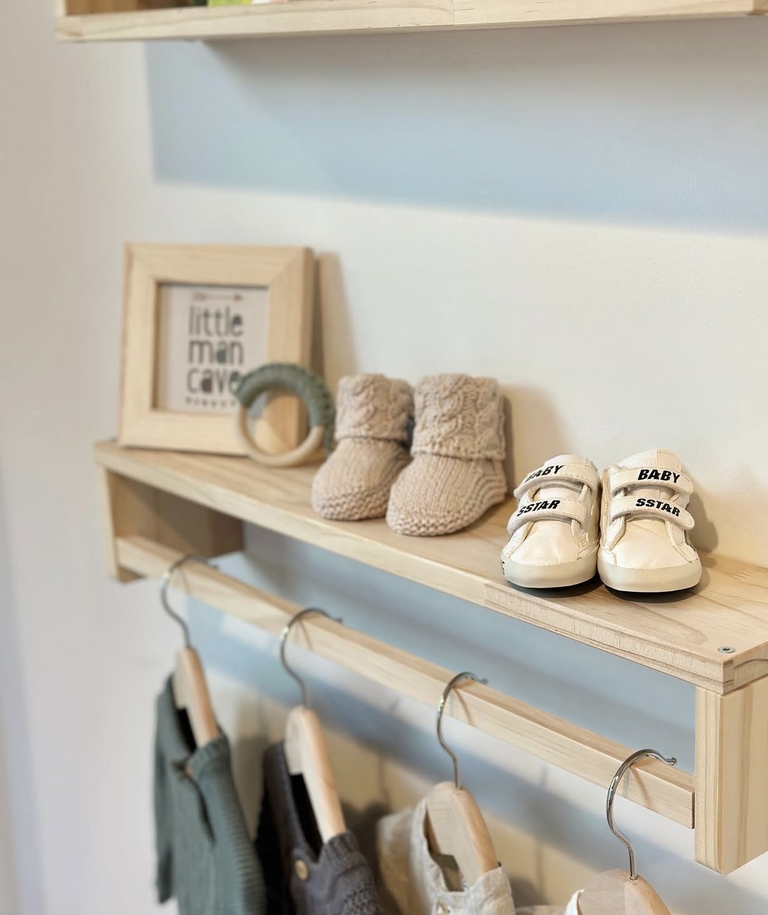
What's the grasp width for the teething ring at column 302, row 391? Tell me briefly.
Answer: My estimate is 2.9 inches.
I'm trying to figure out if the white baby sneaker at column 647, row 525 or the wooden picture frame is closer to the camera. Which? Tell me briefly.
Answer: The white baby sneaker is in front.
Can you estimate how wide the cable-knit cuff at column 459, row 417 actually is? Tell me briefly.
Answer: That'd be about 2.3 inches.
